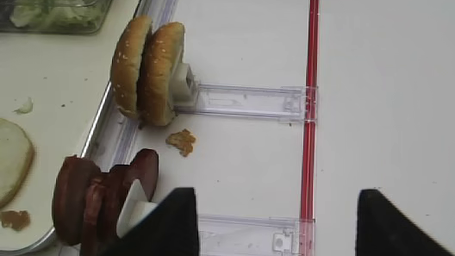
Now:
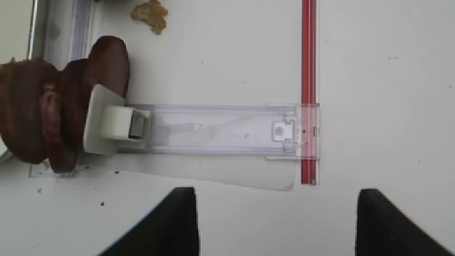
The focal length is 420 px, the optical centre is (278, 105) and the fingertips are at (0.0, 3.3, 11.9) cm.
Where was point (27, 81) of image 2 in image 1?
[81, 173]
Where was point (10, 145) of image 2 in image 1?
[57, 221]
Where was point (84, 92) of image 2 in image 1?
[125, 186]
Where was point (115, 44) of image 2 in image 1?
[154, 155]
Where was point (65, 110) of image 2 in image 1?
[106, 200]
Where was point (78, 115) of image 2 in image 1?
[115, 205]
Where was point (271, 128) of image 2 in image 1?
[272, 239]
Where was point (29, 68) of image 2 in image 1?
[85, 164]
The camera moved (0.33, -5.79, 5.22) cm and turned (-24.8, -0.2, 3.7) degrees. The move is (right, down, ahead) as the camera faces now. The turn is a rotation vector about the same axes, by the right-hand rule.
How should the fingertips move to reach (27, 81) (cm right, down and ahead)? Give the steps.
Same point in image 1: (81, 173)
Lens distortion: small
With the camera's turn undone = (81, 173) rotated by (24.8, 0.2, -3.7) degrees = (78, 1)
Parallax in y = 1 - 81 = -80 px
Pixels from centre = 1 - 105 = -104 px
Depth = (focal length * move down - pixels from centre * move ahead) / parallax = (420 * (-5.79) - (-104) * 5.22) / (-80) = (-2431.8 - (-542.88)) / (-80) = -1888.92 / (-80) = 23.6 cm
Right of the camera ≈ -13.9 cm
Down from the camera ≈ -1.3 cm
Offset = (right, down, depth) - fingertips = (-13.9, -1.3, 23.6) - (0.0, 3.3, 11.9) = (-13.9, -4.6, 11.7) cm
Between the fingers? no
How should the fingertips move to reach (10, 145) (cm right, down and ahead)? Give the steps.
Same point in image 1: (57, 221)
Lens distortion: small
With the camera's turn undone = (57, 221) rotated by (24.8, 0.2, -3.7) degrees = (67, 49)
Parallax in y = 49 - 145 = -96 px
Pixels from centre = 49 - 105 = -56 px
Depth = (focal length * move down - pixels from centre * move ahead) / parallax = (420 * (-5.79) - (-56) * 5.22) / (-96) = (-2431.8 - (-292.32)) / (-96) = -2139.48 / (-96) = 22.3 cm
Right of the camera ≈ -14.0 cm
Down from the camera ≈ 2.1 cm
Offset = (right, down, depth) - fingertips = (-14.0, 2.1, 22.3) - (0.0, 3.3, 11.9) = (-14.0, -1.2, 10.4) cm
Between the fingers? no
